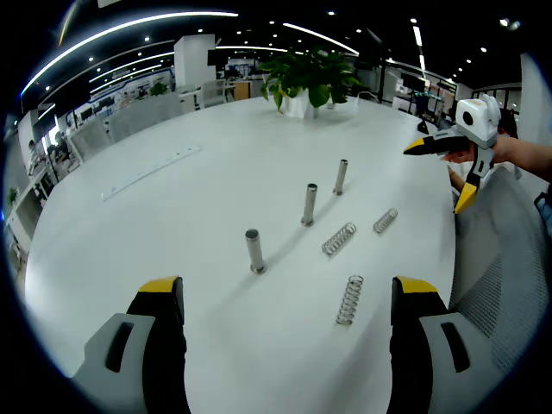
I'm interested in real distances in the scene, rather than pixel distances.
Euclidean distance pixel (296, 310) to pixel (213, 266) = 10.2 cm
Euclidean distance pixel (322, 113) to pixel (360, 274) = 77.1 cm
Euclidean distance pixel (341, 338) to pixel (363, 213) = 18.2 cm
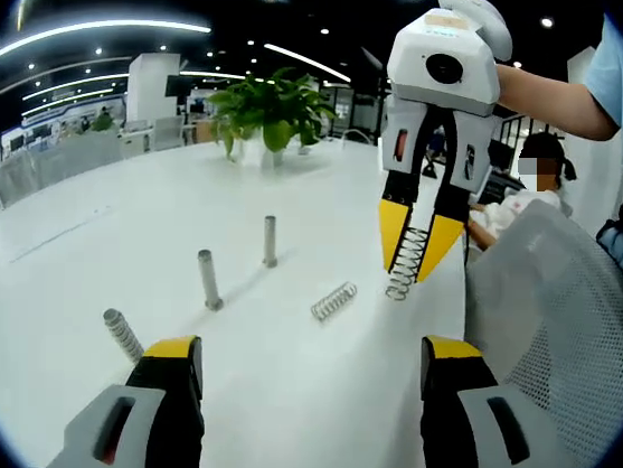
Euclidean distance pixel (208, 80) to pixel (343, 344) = 640.0 cm
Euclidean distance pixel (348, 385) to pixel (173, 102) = 578.8 cm
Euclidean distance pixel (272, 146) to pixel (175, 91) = 363.6 cm
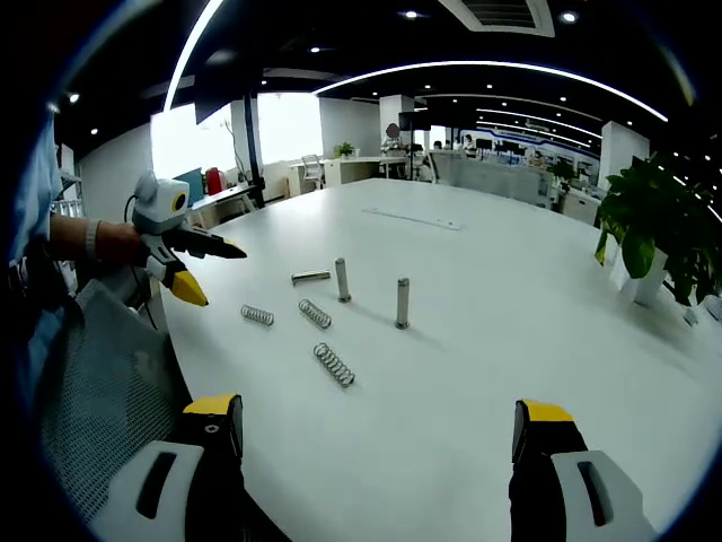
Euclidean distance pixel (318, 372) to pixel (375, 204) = 62.3 cm
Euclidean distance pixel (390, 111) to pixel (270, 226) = 475.7 cm
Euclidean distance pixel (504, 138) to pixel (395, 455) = 618.1 cm
